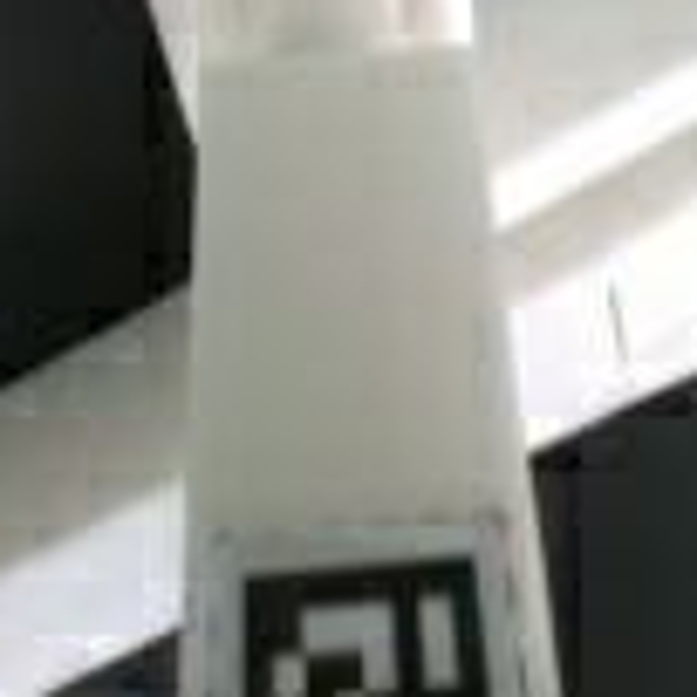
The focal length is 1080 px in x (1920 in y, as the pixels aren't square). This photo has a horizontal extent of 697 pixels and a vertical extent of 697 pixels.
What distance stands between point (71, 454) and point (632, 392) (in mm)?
101

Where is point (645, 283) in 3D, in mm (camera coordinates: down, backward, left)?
(-6, -177, -48)

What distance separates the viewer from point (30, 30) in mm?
184

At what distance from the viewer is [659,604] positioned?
25.4cm

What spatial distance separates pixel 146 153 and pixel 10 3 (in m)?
0.028

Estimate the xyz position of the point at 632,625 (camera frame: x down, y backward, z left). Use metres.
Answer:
(0.037, -0.257, -0.067)

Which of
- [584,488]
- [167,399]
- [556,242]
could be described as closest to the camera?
[556,242]

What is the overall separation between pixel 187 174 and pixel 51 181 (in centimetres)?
2.5

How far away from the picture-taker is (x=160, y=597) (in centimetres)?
19.8

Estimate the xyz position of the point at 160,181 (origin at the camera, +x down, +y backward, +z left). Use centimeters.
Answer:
(-1.7, -19.9, 3.5)

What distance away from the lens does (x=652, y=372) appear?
0.184 meters

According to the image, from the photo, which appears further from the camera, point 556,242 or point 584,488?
point 584,488

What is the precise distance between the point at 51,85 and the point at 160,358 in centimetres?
3.4

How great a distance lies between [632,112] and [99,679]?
0.486ft

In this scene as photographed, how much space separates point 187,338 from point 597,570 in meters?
0.103

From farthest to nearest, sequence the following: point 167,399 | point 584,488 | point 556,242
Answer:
1. point 584,488
2. point 167,399
3. point 556,242

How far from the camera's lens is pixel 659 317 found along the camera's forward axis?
0.180m

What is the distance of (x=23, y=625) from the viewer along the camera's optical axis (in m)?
0.199

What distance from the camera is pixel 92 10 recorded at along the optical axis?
0.184 meters

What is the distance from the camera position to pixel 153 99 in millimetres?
192

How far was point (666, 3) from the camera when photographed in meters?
0.177

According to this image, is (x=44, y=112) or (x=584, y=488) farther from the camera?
(x=584, y=488)
